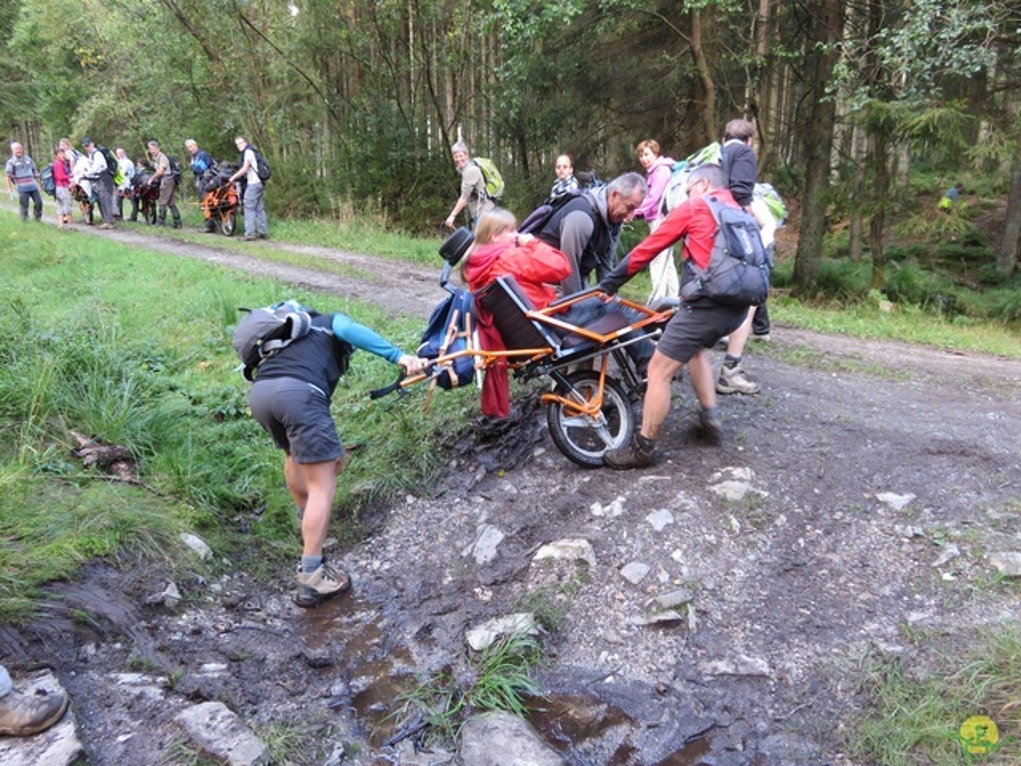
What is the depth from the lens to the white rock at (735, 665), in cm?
352.9
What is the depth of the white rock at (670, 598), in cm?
387.9
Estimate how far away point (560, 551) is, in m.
4.281
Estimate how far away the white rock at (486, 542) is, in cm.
462.1
